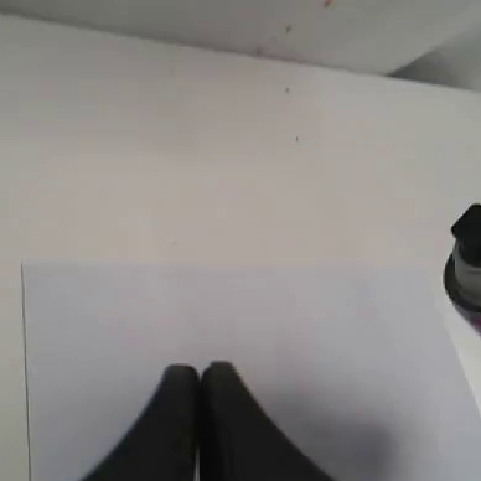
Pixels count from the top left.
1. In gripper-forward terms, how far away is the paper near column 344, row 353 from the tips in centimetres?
28.9cm
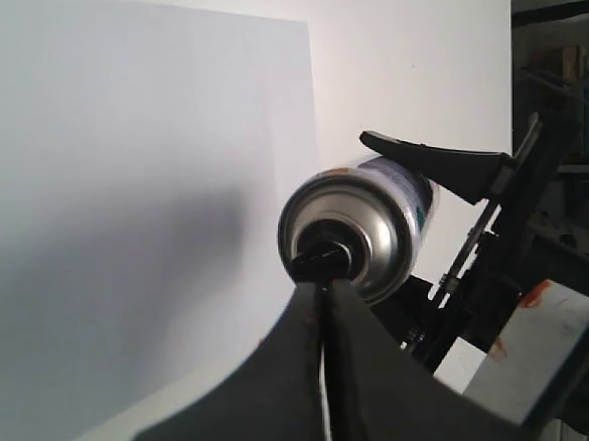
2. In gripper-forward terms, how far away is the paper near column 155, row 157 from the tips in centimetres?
18.2cm
